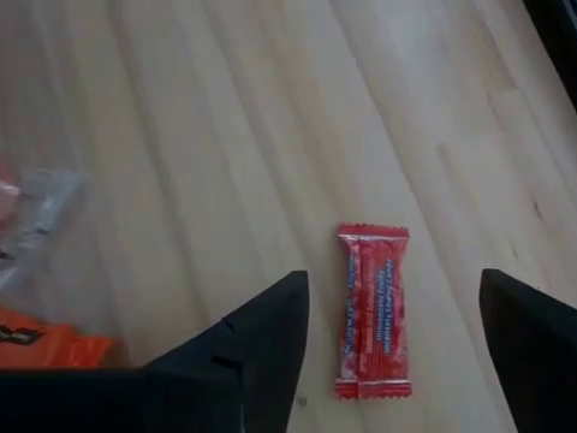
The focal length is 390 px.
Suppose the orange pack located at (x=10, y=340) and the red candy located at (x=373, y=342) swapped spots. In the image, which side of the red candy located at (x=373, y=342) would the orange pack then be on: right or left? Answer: Right.
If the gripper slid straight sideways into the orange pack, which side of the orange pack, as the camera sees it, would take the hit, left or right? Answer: Right.
